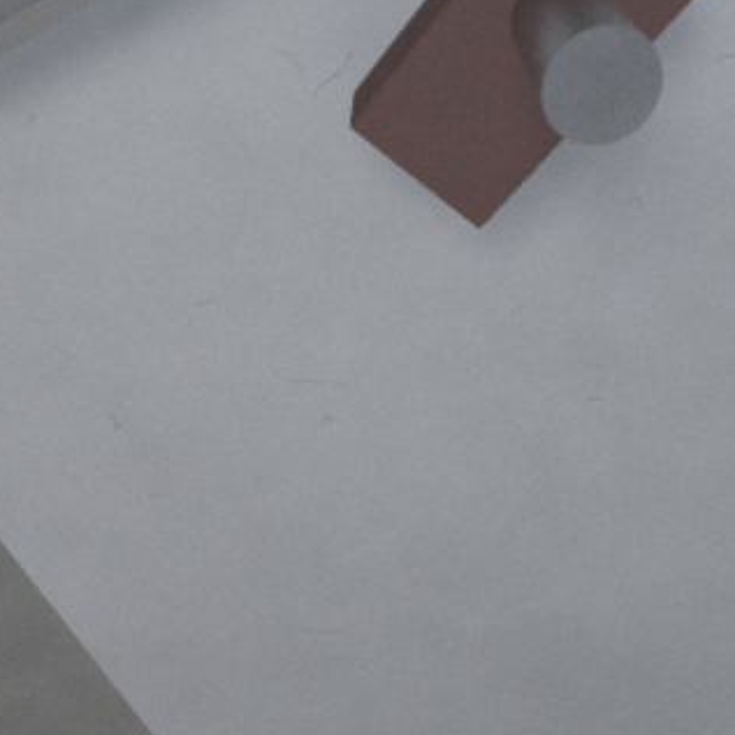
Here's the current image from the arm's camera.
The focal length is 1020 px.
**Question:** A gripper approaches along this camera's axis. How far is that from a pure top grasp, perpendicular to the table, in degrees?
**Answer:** about 30 deg

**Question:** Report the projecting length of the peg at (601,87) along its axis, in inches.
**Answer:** about 2 in

